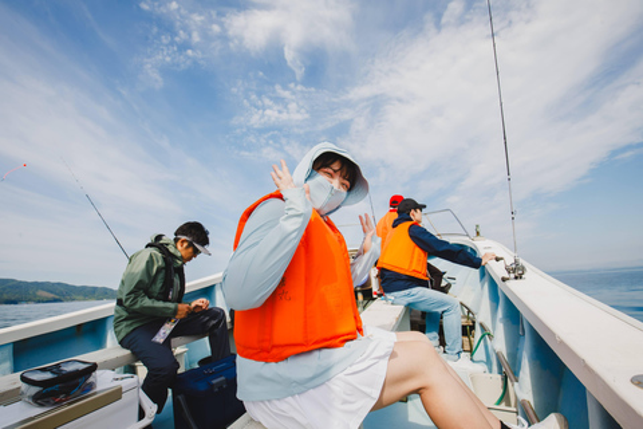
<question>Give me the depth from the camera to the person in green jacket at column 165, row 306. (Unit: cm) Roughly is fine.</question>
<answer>Somewhere near 216 cm.</answer>
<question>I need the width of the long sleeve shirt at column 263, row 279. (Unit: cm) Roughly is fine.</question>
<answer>Probably around 57 cm.</answer>
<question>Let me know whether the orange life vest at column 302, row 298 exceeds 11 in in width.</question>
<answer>Yes.</answer>
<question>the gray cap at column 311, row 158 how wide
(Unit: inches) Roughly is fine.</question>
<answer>Somewhere near 11 in.</answer>
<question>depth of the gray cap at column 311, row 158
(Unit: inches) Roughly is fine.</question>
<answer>The gray cap at column 311, row 158 sits about 51 in away.</answer>
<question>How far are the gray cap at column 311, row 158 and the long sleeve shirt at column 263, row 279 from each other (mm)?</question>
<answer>Estimated: 510 mm.</answer>
